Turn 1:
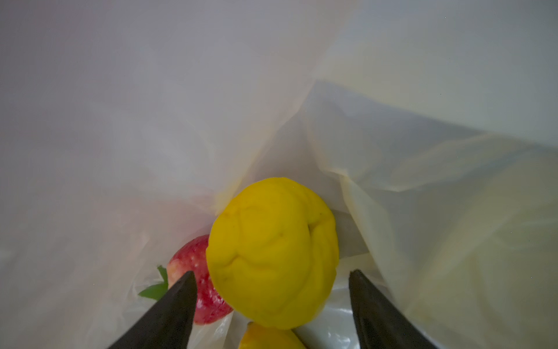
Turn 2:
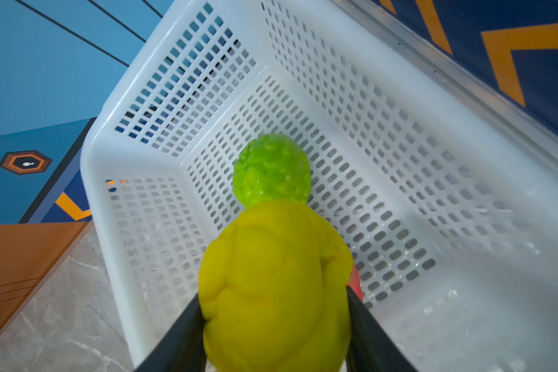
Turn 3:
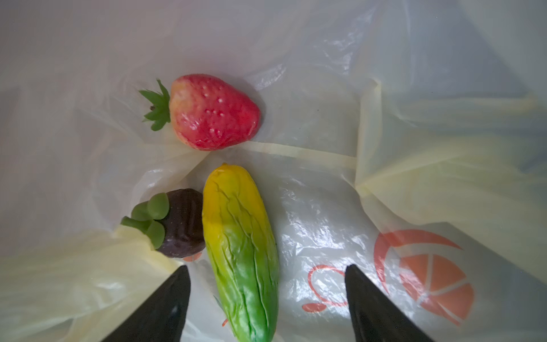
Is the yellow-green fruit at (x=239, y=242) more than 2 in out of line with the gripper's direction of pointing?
No.
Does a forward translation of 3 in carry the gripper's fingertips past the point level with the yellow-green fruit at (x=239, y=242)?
Yes.
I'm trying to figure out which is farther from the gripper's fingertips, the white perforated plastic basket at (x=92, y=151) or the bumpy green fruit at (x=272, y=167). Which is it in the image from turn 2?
The white perforated plastic basket.
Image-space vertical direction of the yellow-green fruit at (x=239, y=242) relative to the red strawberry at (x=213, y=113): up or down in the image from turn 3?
Down.
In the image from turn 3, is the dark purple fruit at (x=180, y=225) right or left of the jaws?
Left.
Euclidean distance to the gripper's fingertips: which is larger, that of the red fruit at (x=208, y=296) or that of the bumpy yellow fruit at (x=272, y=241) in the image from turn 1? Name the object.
The red fruit.
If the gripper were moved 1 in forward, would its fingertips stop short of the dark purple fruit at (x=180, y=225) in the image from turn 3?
Yes.
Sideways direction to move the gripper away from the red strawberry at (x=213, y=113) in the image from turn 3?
Right.
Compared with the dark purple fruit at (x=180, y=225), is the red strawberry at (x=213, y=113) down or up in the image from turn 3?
Up.
